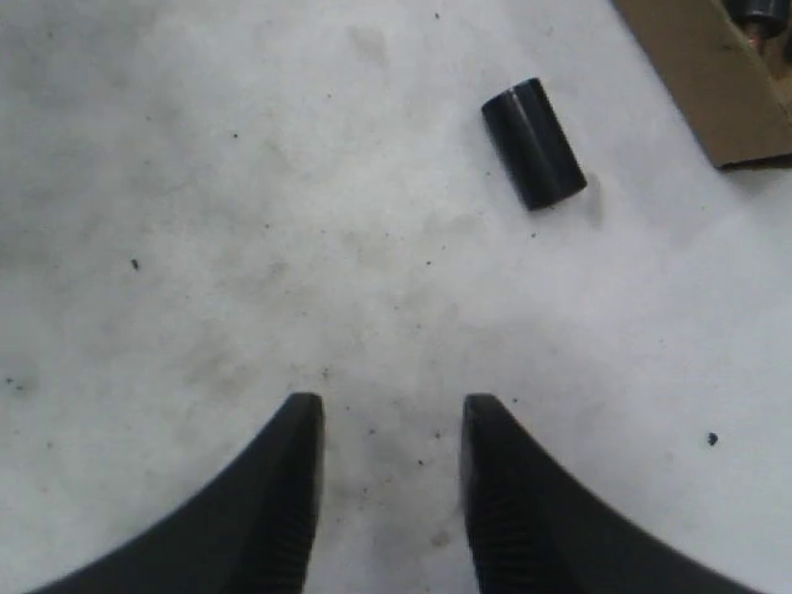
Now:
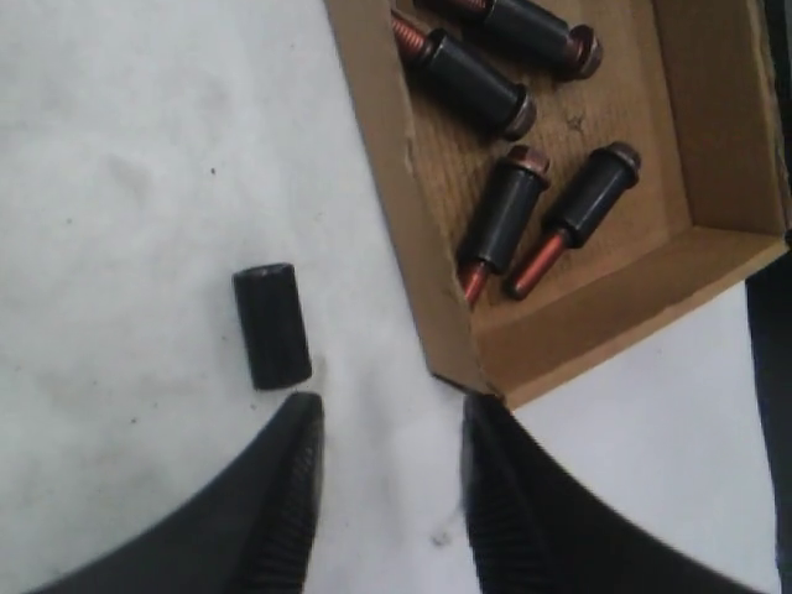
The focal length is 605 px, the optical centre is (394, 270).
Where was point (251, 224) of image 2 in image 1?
[485, 56]
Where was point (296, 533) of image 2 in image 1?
on the gripper
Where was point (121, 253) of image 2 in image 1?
[379, 114]
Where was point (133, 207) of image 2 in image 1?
[377, 69]
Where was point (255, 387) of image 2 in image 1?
[529, 215]
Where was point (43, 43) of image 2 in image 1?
out of view
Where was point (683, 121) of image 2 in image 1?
out of view
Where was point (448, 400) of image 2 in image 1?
[751, 189]
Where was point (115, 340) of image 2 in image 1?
[395, 195]
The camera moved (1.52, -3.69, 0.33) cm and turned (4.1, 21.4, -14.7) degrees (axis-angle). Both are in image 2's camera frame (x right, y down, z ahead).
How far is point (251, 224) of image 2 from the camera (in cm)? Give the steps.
In image 1: (485, 56)
Lens distortion: small
With the camera's turn undone = (485, 56) rotated by (-4.1, -21.4, 14.7) degrees = (304, 104)
Parallax in y = 104 - 224 = -120 px
Pixels from centre = 104 - 270 = -166 px
Depth = (focal length * move down - pixels from centre * move ahead) / parallax = (605 * (-3.69) - (-166) * 0.33) / (-120) = (-2232.45 - (-54.78)) / (-120) = -2177.67 / (-120) = 18.1 cm
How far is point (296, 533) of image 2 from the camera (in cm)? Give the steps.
In image 1: it moves with the camera, so can't triangulate
Depth: about 9.1 cm
